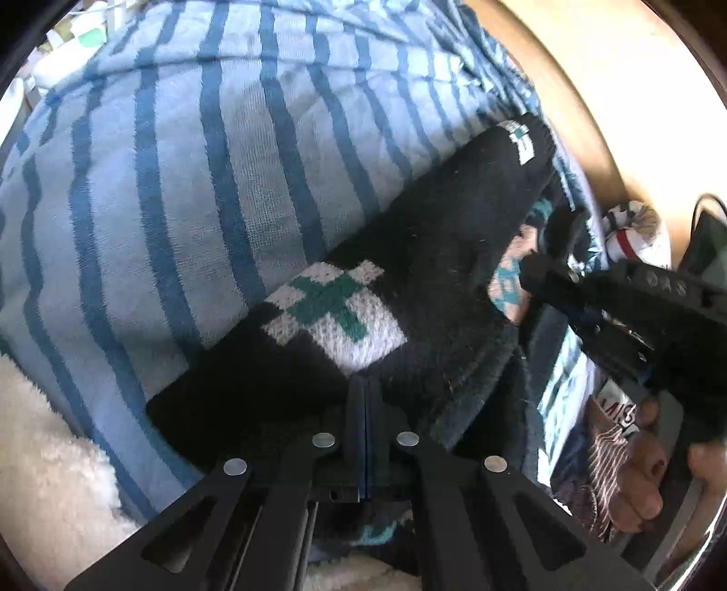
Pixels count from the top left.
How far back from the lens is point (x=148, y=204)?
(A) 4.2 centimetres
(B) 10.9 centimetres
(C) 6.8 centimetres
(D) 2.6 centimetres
(B)
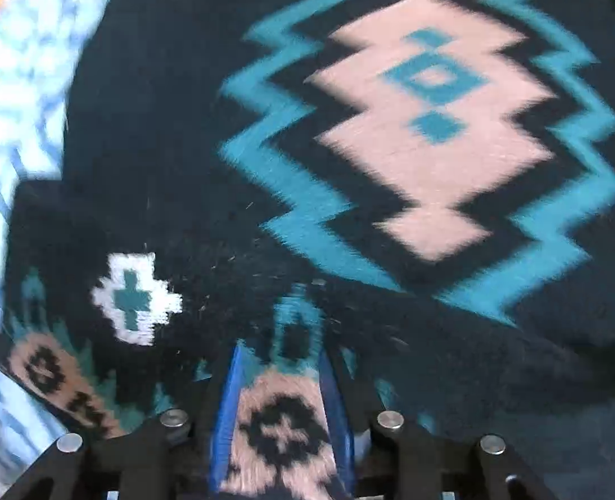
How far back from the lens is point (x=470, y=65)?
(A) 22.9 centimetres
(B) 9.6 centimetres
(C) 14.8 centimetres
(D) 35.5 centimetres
(C)
